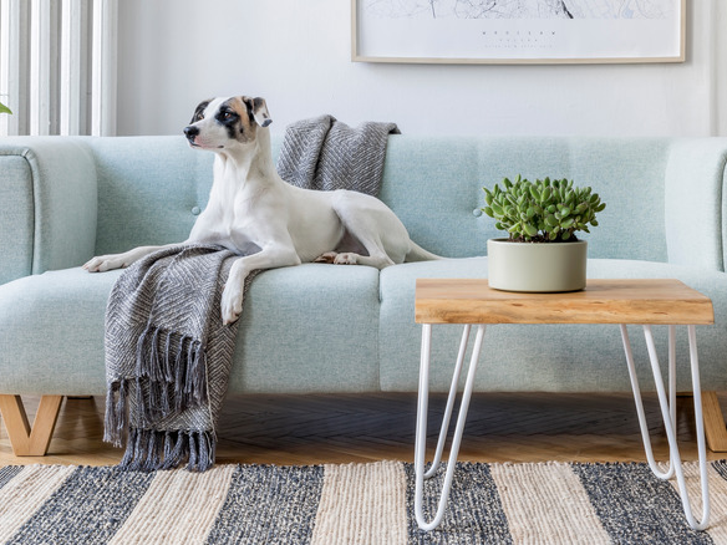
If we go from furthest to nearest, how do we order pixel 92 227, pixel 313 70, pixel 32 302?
pixel 313 70, pixel 92 227, pixel 32 302

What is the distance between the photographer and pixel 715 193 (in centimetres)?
244

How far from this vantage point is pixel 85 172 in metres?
2.77

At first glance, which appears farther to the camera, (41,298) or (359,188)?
(359,188)

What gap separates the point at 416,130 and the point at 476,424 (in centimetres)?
138

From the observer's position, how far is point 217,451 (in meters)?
2.37

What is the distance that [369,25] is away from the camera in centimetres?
363

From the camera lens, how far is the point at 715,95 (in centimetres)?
359

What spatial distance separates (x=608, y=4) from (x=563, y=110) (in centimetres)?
41

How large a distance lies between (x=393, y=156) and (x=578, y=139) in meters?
0.56

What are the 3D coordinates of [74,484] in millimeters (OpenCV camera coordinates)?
(-602, 442, 2014)

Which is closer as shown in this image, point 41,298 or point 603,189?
point 41,298

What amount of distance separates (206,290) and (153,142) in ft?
3.14

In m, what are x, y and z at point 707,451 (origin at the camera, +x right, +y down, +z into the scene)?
(0.83, 0.43, 2.37)

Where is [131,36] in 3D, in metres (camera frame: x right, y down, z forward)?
(-0.89, -0.91, 3.74)

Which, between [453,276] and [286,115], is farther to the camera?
[286,115]

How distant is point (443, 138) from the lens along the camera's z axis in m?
3.02

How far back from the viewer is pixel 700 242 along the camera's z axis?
2.52 m

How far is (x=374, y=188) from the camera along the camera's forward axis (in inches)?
116

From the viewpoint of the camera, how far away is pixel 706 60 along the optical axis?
11.8 ft

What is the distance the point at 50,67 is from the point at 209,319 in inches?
66.2

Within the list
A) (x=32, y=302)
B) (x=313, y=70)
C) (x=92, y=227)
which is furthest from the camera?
(x=313, y=70)

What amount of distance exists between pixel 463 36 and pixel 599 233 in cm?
108
